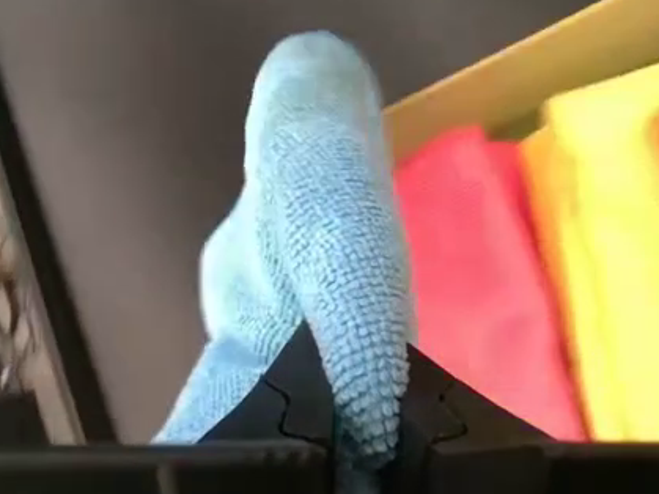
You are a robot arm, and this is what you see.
### What is the depth value of point (422, 96)? Give it in inches. Roughly is fine. Digits only.
9

### What's the distance to point (323, 354) from the camera position? Give it in inches. Roughly is fine. Digits only.
3

### depth from camera for point (411, 472)
Give it in inches. Roughly is fine. Digits only.
3

